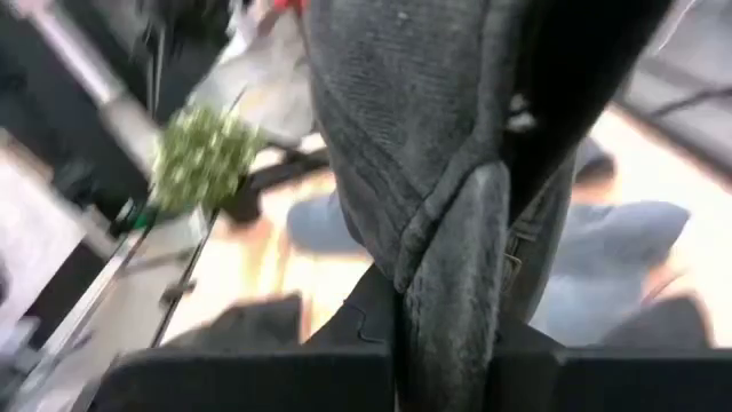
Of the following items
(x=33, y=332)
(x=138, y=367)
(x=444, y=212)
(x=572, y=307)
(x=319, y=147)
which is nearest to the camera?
(x=138, y=367)

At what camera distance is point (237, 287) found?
545 mm

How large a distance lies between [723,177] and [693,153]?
4.6 centimetres

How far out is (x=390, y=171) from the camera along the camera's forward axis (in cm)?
7.5

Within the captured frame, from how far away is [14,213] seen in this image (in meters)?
2.011

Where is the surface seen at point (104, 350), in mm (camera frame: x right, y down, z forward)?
(-1326, 718, 1838)

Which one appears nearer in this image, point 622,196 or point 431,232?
point 431,232

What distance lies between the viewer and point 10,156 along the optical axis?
6.803 feet

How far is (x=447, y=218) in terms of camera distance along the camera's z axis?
0.212 feet

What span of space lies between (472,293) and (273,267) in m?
0.523

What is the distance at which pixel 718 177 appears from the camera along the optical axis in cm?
40.3

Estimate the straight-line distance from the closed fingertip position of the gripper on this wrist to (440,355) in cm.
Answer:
4.5

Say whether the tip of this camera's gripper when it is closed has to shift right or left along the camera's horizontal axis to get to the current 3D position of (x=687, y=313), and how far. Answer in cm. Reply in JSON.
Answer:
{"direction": "right", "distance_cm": 26.2}

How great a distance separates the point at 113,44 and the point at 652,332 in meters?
0.785

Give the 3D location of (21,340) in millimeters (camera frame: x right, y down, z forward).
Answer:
(-1769, 675, 1864)

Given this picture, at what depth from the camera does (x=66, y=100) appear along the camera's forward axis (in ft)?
8.254

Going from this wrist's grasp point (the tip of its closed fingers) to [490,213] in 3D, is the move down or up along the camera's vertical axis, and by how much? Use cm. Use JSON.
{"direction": "up", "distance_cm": 1.8}

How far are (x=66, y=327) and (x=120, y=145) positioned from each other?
1409 mm

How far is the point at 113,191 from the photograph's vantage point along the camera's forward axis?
2.491ft

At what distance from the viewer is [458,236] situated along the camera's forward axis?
0.062 m

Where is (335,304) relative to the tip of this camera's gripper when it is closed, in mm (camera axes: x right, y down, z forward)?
(-50, 101, 346)

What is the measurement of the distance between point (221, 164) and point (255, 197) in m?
0.118

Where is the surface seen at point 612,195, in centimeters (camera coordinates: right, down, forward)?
(29.2, -1.6, 43.6)

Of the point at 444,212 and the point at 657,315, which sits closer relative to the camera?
the point at 444,212

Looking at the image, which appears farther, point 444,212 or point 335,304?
point 335,304

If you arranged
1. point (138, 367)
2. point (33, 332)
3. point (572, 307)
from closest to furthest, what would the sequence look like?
1. point (138, 367)
2. point (572, 307)
3. point (33, 332)

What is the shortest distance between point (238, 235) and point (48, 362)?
6.764 ft
